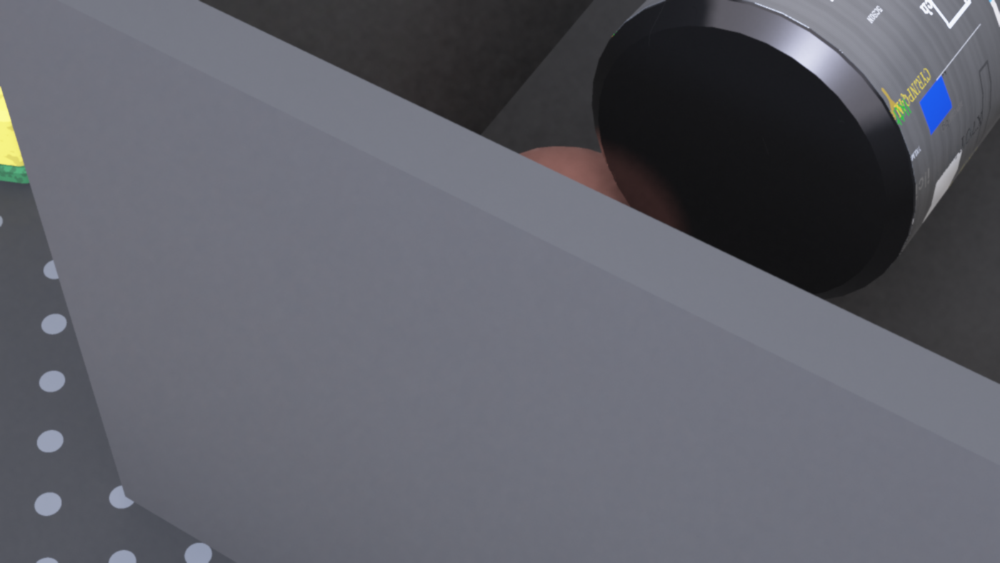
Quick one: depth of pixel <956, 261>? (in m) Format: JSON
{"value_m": 0.465}
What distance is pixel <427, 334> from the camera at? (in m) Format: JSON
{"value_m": 0.293}
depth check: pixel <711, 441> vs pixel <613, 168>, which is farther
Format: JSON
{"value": "pixel <613, 168>"}
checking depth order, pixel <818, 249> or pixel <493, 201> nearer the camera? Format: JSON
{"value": "pixel <493, 201>"}
